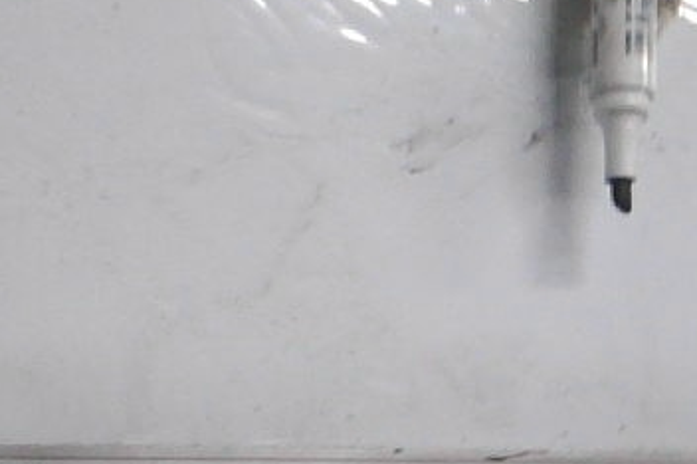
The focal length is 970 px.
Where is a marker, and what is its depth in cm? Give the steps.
Location: (638, 22)
Endpoints: (593, 75), (654, 75)
Span in pixels = 654 - 593 = 61 px
Real span ≈ 1.4 cm
Distance from the camera = focal length × real span / span in pixels = 970 × 1.4 / 61 = 22.3 cm
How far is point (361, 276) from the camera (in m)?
0.219
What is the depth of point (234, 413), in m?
0.211
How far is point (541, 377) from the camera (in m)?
0.230
